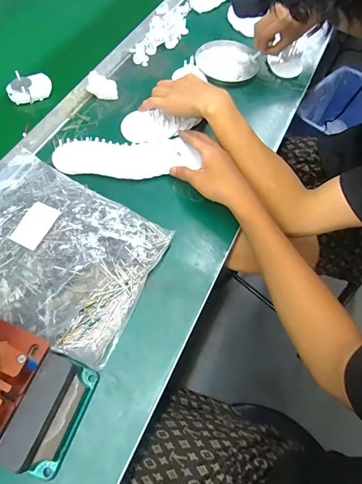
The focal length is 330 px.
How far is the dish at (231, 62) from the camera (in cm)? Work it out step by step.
Edges: (194, 60), (261, 64)
Physical span ≈ 13.5 cm
Span in pixels = √((261 - 194)² + (64 - 60)²) = 67 px
Depth = focal length · physical span / span in pixels = 330 · 13.5 / 67 = 66.5 cm
